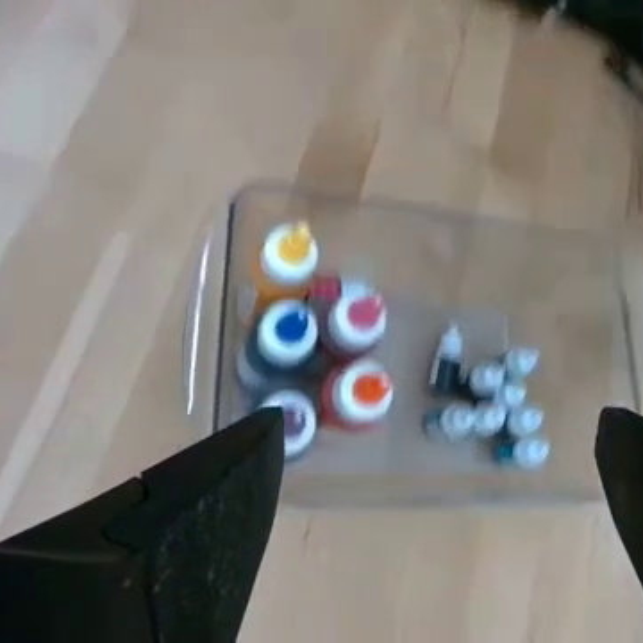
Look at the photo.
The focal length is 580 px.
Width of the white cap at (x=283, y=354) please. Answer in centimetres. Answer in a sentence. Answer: From the image, the width of the white cap at (x=283, y=354) is estimated at 2.9 cm.
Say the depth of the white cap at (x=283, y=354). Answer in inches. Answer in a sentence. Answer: The distance between the lens and the white cap at (x=283, y=354) is 11.2 in.
